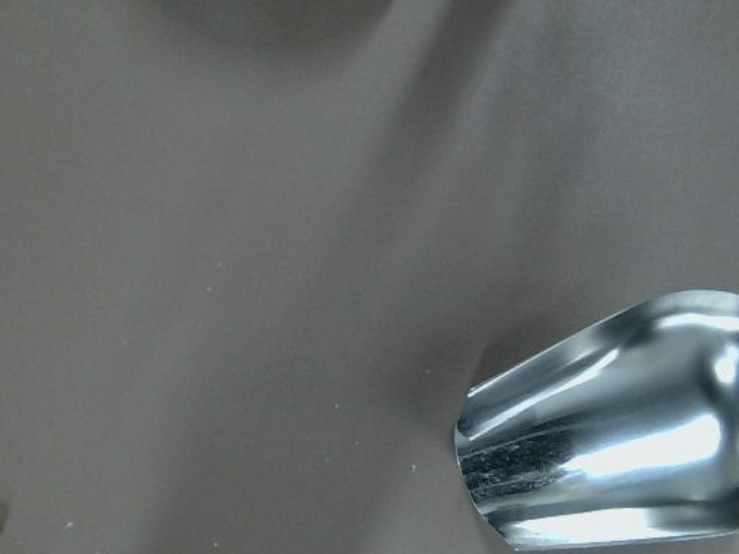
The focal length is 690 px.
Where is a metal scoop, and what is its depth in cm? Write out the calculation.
Location: (678, 419)
Edge pixels: (672, 294), (691, 537)
Size in the image = sqrt((691 - 672)^2 + (537 - 294)^2) = 244 px
Real size ≈ 9.6 cm
Depth = focal length * real size / size in the image = 690 * 9.6 / 244 = 27.1 cm
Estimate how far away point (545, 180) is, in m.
0.31
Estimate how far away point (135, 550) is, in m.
0.29
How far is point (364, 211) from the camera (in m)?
0.30
